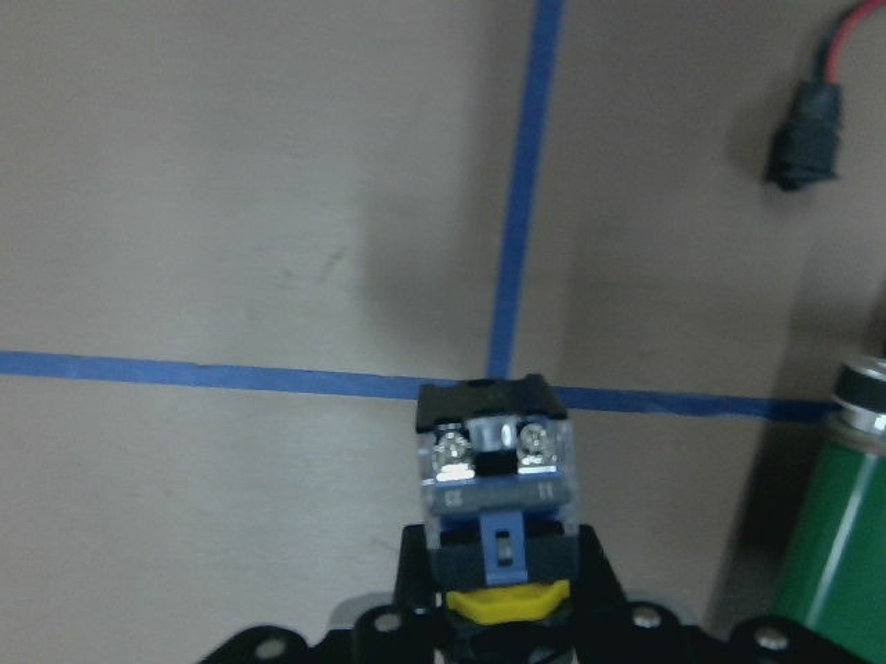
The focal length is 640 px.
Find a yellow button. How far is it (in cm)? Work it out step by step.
Position in the image: (530, 601)
Endpoints: (452, 610), (565, 598)
Apparent size = sqrt((565 - 452)**2 + (610 - 598)**2) = 114 px
True size ~ 2.3 cm
Depth = focal length * true size / apparent size = 640 * 2.3 / 114 = 12.9 cm
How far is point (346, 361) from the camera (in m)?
0.263
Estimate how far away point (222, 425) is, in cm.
26.8
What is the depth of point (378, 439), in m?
0.273
